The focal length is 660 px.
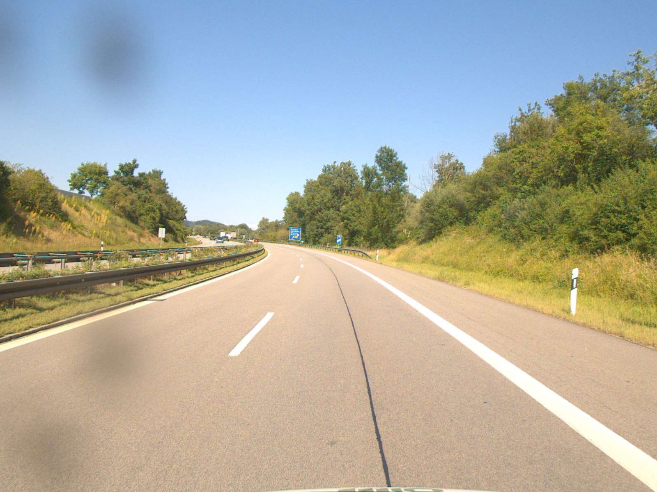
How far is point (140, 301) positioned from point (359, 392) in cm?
1238

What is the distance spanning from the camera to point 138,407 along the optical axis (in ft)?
20.7

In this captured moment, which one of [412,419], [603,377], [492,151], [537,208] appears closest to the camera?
[412,419]

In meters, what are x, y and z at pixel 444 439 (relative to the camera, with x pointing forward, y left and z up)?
(5.25, -0.93, -1.47)

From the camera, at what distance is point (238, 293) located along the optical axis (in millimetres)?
20837

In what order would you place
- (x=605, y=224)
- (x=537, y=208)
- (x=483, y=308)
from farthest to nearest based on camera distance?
1. (x=537, y=208)
2. (x=605, y=224)
3. (x=483, y=308)

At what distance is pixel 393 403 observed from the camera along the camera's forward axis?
254 inches

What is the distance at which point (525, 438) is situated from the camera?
5292mm

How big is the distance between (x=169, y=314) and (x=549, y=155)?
30.4 m

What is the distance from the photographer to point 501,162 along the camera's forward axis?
53635 mm

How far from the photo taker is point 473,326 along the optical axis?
1223 cm

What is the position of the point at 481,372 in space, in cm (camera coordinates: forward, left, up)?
(795, -185, -146)

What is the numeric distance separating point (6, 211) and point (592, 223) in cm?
4683

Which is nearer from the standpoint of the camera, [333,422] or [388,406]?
[333,422]

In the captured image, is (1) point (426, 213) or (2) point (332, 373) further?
(1) point (426, 213)

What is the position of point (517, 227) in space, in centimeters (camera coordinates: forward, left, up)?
(3670, -1055, 98)

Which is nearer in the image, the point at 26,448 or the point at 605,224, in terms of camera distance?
the point at 26,448

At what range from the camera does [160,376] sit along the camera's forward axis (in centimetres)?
783

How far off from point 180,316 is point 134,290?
16.9 ft

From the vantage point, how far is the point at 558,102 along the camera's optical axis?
44847 millimetres

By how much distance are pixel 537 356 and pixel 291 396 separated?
13.0ft

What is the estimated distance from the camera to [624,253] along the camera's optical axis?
2234cm

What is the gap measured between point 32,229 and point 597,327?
55136 millimetres
